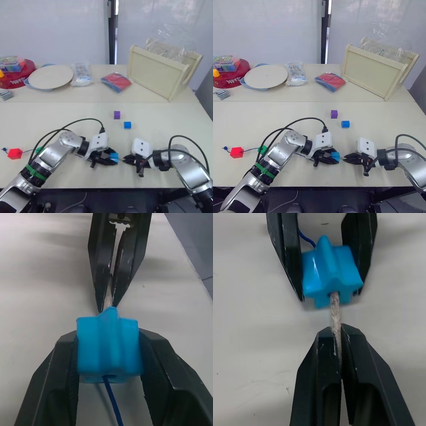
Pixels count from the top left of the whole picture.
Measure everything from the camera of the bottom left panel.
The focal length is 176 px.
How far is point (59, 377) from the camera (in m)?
0.061
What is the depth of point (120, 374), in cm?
8.3
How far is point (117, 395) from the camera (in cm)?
8.9
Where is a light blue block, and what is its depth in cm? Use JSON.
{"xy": [109, 353], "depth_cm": 7.7}
